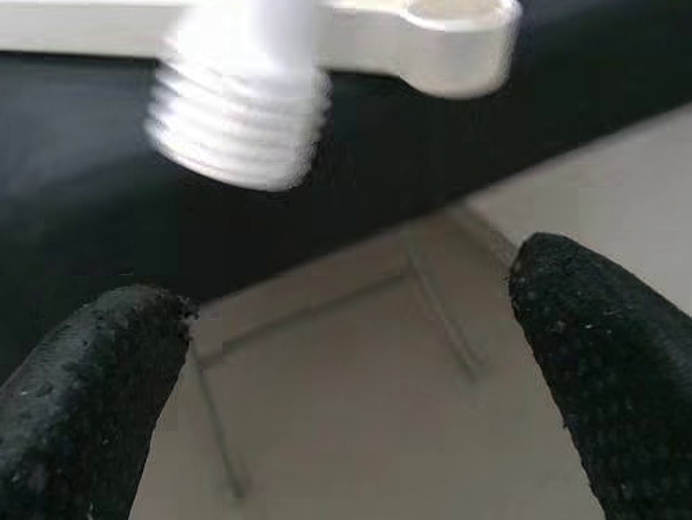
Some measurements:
(1) Depth of pixel x=261, y=506 from the viewer?
Solution: In this image, the depth of pixel x=261, y=506 is roughly 853 millimetres.
(2) Pixel x=606, y=516 is less than 100 millimetres from camera, true? True or false?
Solution: True
(3) Find the real distance, not the image one, between pixel x=652, y=478 and pixel x=617, y=396.
Solution: The actual distance between pixel x=652, y=478 and pixel x=617, y=396 is close to 10 millimetres.
(4) Say the depth of pixel x=556, y=367.
Solution: The distance between the lens and pixel x=556, y=367 is 87 millimetres.
(5) Is pixel x=50, y=346 further back in the scene than pixel x=250, y=501? True or false?
Solution: False
(6) I need the actual distance from pixel x=261, y=506 to pixel x=50, y=346, not the on-screen one.
Solution: The distance of pixel x=261, y=506 from pixel x=50, y=346 is about 865 millimetres.
(7) what is distance of pixel x=652, y=478 to the camera
Solution: From the lens, pixel x=652, y=478 is about 69 millimetres away.
(8) How much distance separates the camera from pixel x=617, y=396?
Solution: The picture puts pixel x=617, y=396 at a depth of 74 millimetres.
